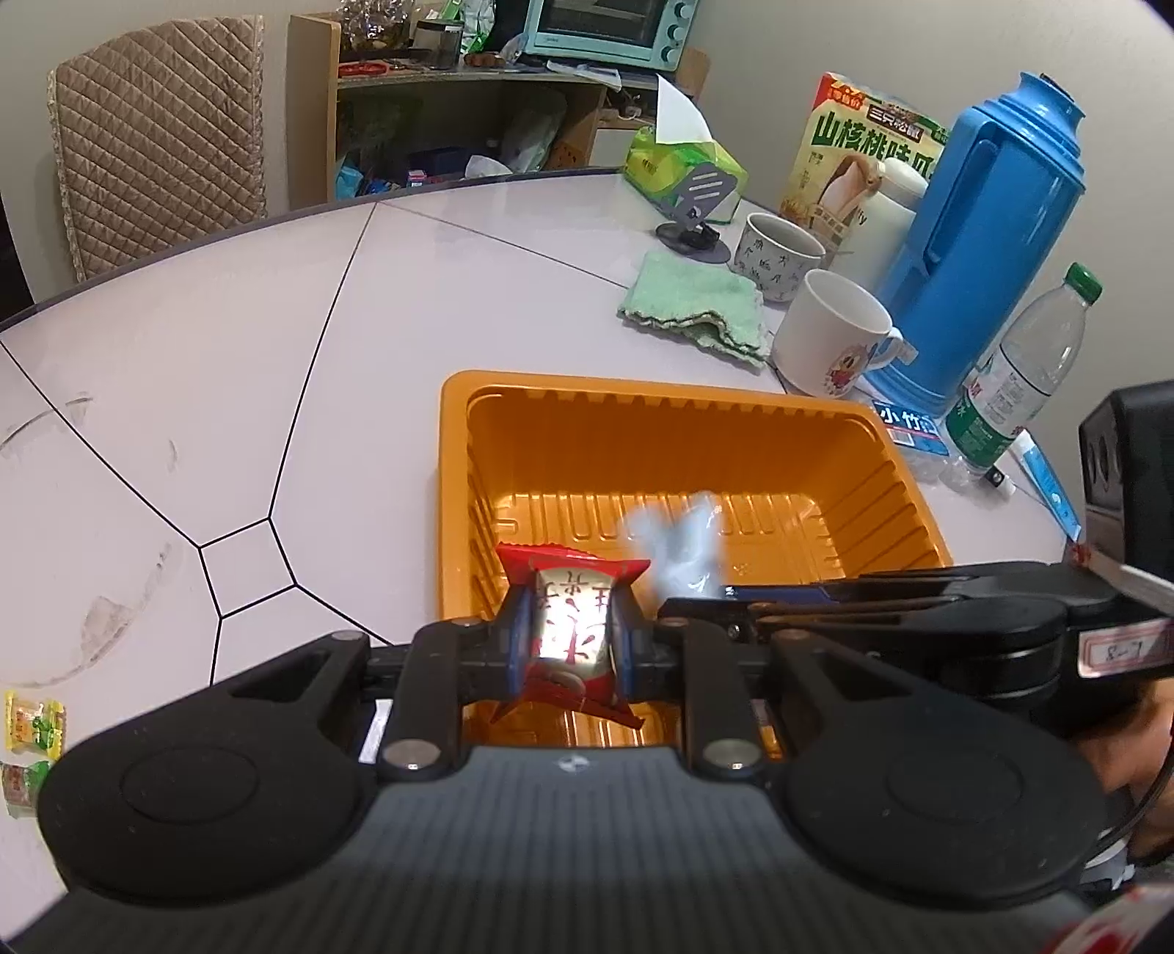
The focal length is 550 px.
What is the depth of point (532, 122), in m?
1.111
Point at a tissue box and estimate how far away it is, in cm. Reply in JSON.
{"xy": [654, 166], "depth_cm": 59.1}
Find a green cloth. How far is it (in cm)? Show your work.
Position in the image: (711, 306)
Opposite edges: (637, 278), (762, 326)
Size in the image = sqrt((762 - 637)^2 + (326 - 278)^2) = 134 px
Real size ≈ 11.3 cm
Distance = focal length * real size / size in the image = 550 * 11.3 / 134 = 46.4 cm
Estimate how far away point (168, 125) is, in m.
0.627
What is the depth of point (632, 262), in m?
0.507
